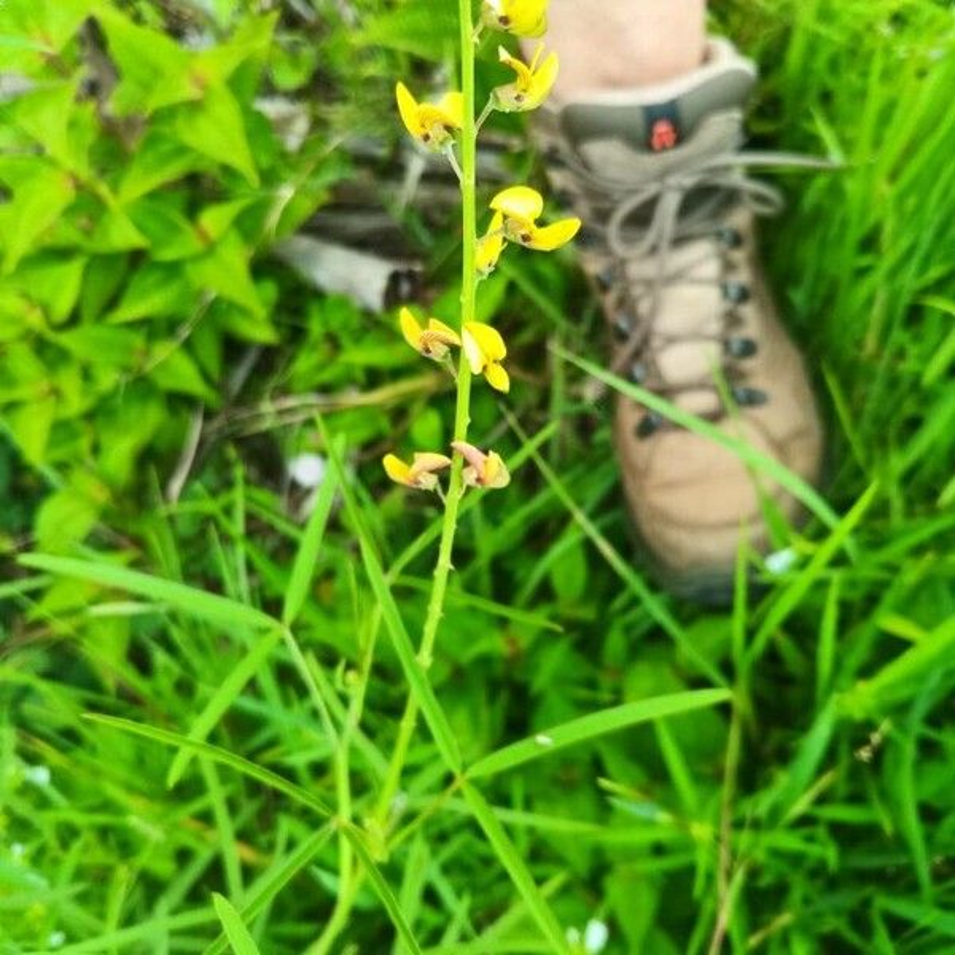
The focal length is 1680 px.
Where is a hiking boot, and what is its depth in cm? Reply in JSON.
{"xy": [688, 307], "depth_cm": 71.5}
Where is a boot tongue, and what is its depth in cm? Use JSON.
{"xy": [662, 120], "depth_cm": 67.1}
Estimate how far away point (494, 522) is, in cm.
74.4
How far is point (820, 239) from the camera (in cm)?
72.6
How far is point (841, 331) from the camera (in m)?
0.72
